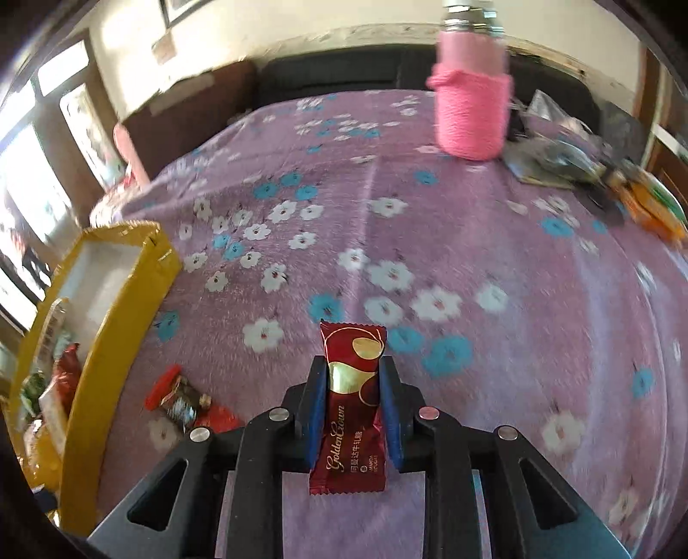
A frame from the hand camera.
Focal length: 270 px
How far off is the point at (210, 173) from whoever took this picture?
Answer:
The distance from the camera to the point at (210, 173) is 29.4cm.
what depth is the point at (511, 424) at
Answer:
From the viewpoint of this photo, the point at (511, 424) is 10.4cm away.
Is the point at (361, 317) at less than 40cm from the camera? Yes or no?
Answer:
yes
The point at (363, 496) — depth?
Answer:
The distance from the camera to the point at (363, 496) is 9.7cm.
